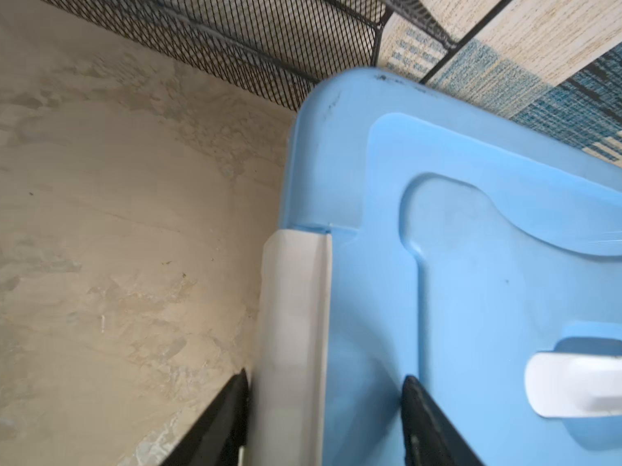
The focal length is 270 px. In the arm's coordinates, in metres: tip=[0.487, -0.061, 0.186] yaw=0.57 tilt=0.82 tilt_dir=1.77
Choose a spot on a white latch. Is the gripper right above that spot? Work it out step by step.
White latch: at (292, 338)
Where the gripper would land: (322, 394)
Gap right in the picture ≈ -0.014 m
Gap up in the picture ≈ 0.019 m
Picture right, in the arm's axes = (cos(yaw), sin(yaw)) = (cos(0.57), sin(0.57)) = (0.842, 0.540)
Picture up, in the arm's axes = (-sin(yaw), cos(yaw)) = (-0.540, 0.842)
Move = gap right × picture right + gap up × picture up = -0.014 × (0.842, 0.540) + 0.019 × (-0.540, 0.842) = (-0.022, 0.008) m
Goal = tip + move = (0.487, -0.061) + (-0.022, 0.008) = (0.465, -0.053) m
Length of the move = √((-0.022)² + 0.008²) = 0.023 m
Lined up (within 0.02 m)? 0.023 ≥ 0.02, so no
